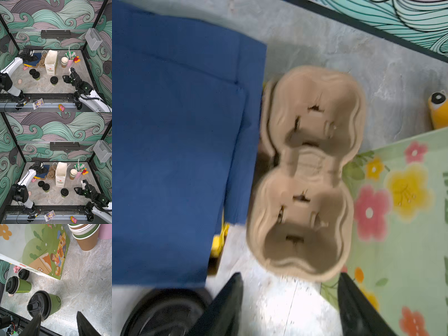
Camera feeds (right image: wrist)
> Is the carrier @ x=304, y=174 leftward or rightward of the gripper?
right
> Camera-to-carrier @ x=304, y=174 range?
around 205 mm
